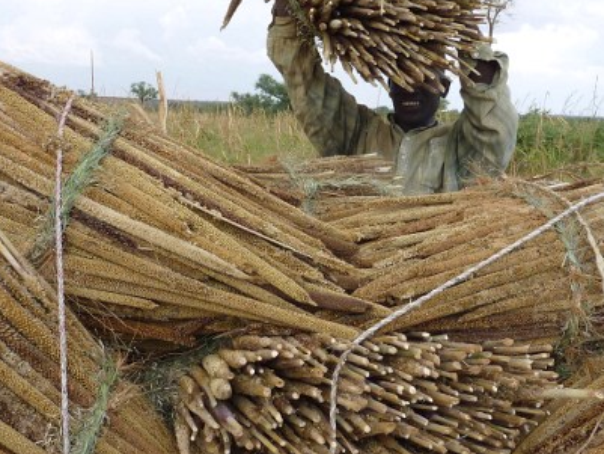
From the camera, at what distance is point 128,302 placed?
156cm

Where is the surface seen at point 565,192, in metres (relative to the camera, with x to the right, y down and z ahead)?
(0.67, -0.09, 2.06)

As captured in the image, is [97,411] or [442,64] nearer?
[97,411]

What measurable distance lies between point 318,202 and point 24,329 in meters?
0.90

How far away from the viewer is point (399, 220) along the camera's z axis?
6.40ft

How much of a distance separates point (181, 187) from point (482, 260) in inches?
26.0

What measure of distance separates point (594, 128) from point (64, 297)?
7.80 meters

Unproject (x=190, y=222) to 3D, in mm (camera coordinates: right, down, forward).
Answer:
(-219, -9, 1593)

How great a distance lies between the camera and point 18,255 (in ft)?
4.85

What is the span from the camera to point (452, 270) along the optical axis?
1734 millimetres

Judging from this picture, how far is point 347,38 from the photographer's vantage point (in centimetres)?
220

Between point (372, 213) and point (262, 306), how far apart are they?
53 cm

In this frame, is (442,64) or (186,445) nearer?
(186,445)

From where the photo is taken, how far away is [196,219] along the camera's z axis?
5.25ft

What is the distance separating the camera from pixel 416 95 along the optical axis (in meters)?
3.02

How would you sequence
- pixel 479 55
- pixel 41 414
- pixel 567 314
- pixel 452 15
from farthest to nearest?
pixel 479 55, pixel 452 15, pixel 567 314, pixel 41 414

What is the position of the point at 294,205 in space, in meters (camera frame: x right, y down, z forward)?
(-0.02, -0.05, 2.00)

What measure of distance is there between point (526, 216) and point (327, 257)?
0.50 meters

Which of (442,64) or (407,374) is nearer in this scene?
(407,374)

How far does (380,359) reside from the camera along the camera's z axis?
1573 mm

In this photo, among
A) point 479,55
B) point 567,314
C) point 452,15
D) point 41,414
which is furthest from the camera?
point 479,55

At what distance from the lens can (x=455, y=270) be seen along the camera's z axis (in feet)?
5.69

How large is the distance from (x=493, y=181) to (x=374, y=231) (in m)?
0.40
